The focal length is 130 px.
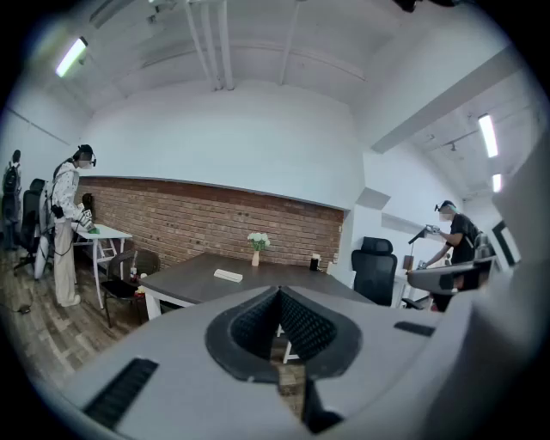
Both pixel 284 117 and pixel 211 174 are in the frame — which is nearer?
pixel 211 174

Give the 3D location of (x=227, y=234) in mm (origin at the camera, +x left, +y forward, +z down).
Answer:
(498, 1241, 136)

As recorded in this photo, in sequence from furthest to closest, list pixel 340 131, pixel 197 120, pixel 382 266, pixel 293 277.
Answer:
pixel 340 131
pixel 197 120
pixel 382 266
pixel 293 277

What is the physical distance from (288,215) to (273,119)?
1098mm

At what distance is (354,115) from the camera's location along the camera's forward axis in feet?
4.59

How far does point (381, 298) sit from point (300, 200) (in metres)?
1.29

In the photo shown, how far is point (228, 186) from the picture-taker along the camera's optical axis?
1.15m

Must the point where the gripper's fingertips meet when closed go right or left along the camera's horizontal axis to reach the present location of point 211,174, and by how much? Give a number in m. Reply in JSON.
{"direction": "left", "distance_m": 0.631}

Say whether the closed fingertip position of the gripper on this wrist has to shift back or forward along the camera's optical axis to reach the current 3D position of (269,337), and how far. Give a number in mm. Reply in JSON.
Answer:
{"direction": "back", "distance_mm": 25}

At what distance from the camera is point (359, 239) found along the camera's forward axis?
3.964 ft

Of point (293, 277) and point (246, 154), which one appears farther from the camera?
point (246, 154)

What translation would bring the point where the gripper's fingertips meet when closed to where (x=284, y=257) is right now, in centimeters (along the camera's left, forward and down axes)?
(-6.9, 118.5, 32.4)

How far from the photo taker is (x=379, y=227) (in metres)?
1.25

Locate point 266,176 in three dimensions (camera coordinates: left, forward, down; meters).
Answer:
(0.099, 1.184, -0.414)

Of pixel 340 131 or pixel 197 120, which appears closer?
pixel 197 120

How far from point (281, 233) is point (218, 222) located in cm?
64.4

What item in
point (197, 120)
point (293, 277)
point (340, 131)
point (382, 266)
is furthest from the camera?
point (340, 131)

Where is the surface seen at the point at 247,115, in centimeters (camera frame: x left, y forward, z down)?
(33.9, 120.3, -117.7)

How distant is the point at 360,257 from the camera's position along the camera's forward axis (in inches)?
43.71

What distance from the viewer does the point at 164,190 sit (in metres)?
1.18

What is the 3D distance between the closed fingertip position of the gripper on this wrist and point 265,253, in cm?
120.3

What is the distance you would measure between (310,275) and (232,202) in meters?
1.01

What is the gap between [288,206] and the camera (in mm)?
1338

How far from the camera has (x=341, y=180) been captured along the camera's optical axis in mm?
1281

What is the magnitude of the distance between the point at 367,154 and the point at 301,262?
4.455 feet

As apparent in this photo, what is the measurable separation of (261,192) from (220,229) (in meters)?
0.56

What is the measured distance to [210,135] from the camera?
1.14 metres
